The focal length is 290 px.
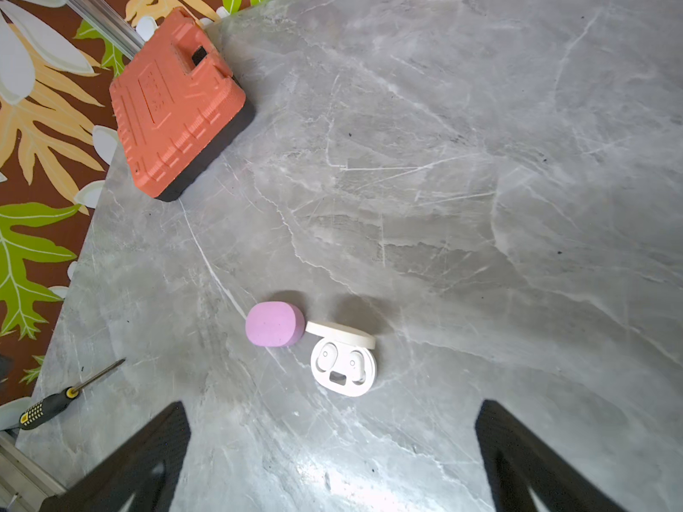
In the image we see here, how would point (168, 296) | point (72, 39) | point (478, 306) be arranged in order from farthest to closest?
point (72, 39) → point (168, 296) → point (478, 306)

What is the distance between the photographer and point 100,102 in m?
0.570

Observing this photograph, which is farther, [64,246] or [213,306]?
[64,246]

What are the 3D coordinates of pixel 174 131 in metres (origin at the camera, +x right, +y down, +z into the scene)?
(-0.221, -0.154, 0.370)

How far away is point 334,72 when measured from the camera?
0.364 m

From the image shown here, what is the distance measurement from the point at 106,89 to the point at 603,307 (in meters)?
0.851

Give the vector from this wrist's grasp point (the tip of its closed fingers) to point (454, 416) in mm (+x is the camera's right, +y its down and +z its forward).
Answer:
(91, 65, 130)

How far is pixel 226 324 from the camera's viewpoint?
0.329 m

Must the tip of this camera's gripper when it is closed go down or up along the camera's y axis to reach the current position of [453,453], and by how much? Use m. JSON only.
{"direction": "down", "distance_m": 0.087}

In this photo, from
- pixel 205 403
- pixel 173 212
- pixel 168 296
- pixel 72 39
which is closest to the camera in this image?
pixel 205 403

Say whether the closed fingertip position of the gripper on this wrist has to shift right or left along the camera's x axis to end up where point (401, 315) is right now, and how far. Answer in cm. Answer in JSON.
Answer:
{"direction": "right", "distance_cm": 5.8}

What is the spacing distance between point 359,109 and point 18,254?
24.07 inches

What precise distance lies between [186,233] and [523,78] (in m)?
0.421

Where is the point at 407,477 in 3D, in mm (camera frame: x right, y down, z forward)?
(51, 160, 226)

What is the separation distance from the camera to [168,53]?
425 millimetres

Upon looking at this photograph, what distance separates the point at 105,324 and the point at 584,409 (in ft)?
1.832

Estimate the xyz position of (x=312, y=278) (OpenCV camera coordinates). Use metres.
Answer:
(-0.031, 0.022, 0.301)

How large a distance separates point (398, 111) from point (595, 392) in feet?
0.914

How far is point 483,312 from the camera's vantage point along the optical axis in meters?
0.235

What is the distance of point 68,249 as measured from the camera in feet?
1.745

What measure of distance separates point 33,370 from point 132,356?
30.8cm

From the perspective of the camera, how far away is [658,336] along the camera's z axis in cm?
19.5

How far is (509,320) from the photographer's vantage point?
0.227m

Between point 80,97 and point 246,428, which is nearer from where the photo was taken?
point 246,428

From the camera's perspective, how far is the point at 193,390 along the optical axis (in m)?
0.323

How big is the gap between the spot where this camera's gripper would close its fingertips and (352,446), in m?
0.183
